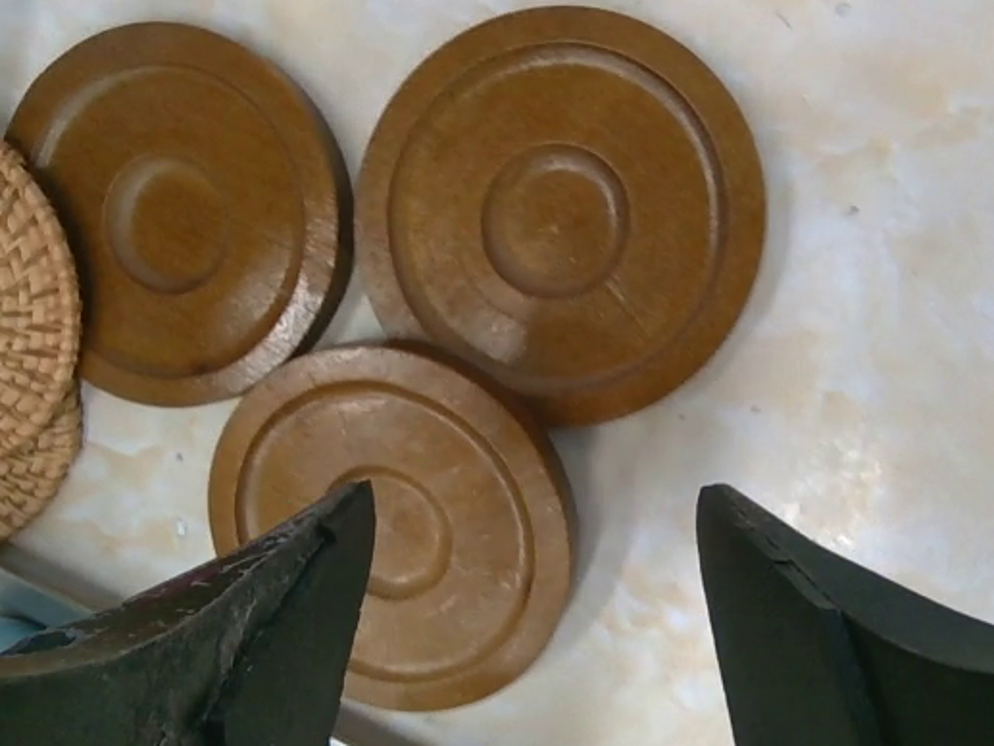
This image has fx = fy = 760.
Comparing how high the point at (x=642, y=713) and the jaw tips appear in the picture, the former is lower.
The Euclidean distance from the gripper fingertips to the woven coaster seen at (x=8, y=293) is 178 millimetres.
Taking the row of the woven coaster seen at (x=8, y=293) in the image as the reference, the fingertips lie below it.
